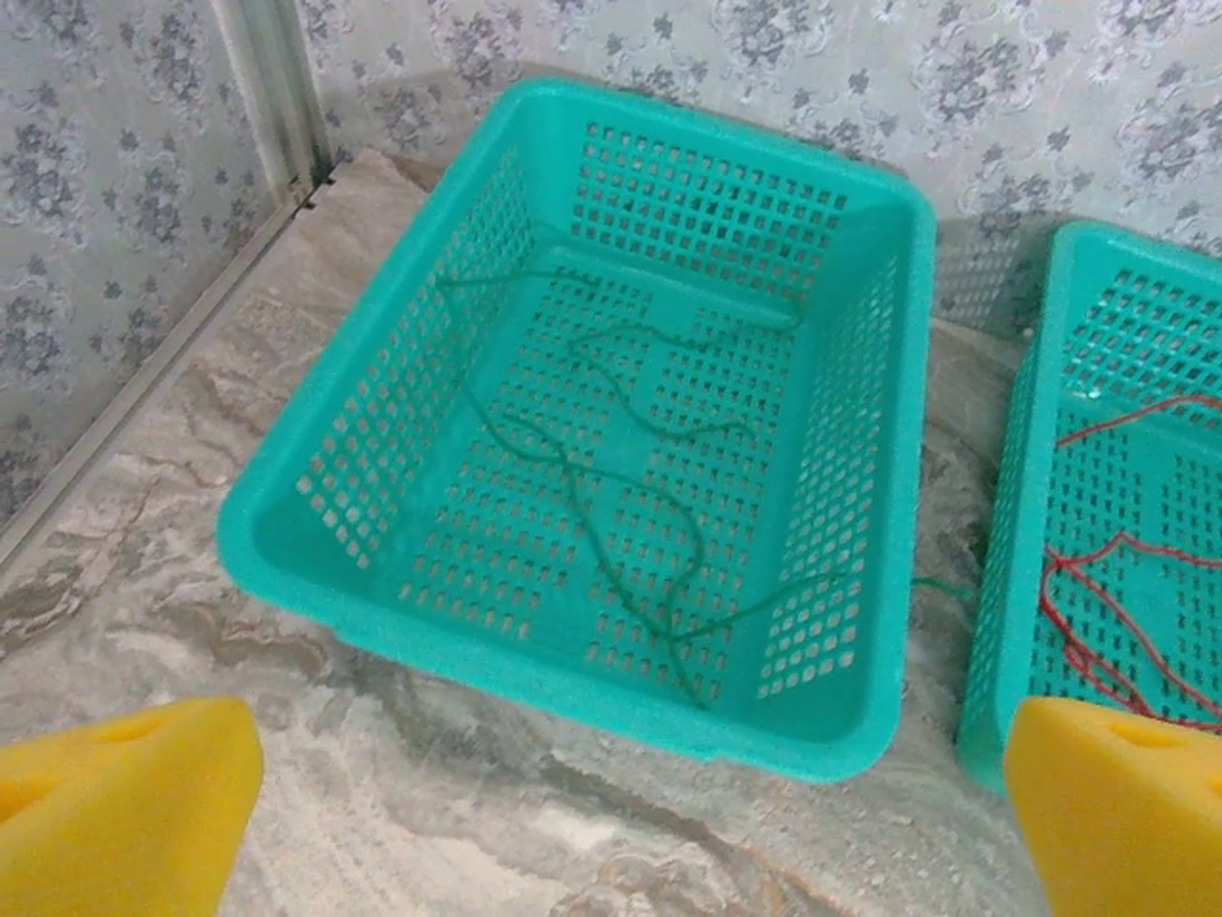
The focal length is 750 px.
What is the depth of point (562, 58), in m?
0.46
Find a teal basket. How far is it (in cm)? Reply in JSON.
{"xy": [587, 472], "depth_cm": 42.4}
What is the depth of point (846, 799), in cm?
35.2
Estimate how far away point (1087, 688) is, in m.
0.39
